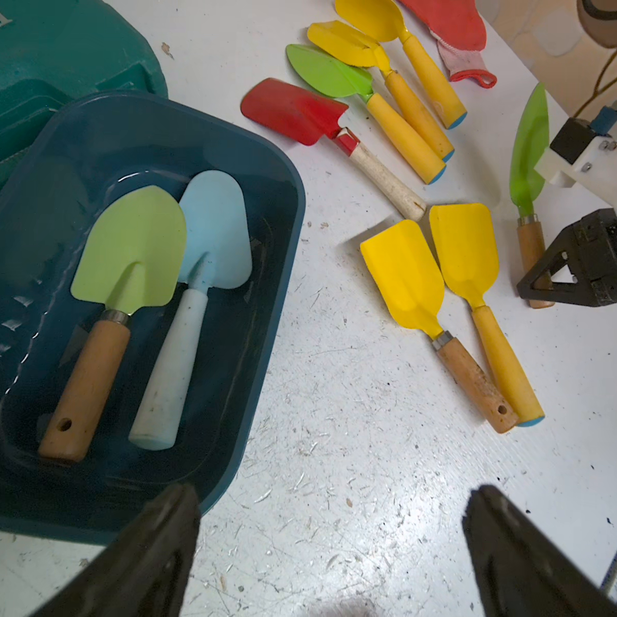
The separation between the fingertips and the dark teal storage box at <269, 225> measures 23.2cm.
Measured sideways from the fingers, the position of the white handle at <176, 376> is 10.1cm left.
For a straight-on approach to the bright green shovel at <528, 144>, shift the end effector 18.6cm right and 7.0cm up.
In the pointing direction, the distance still to close between the jaws and the bright green shovel at <528, 144> is 29.6cm.
The forward distance from the fingertips along the gripper's pointing direction to the white handle at <176, 376> is 11.7cm.
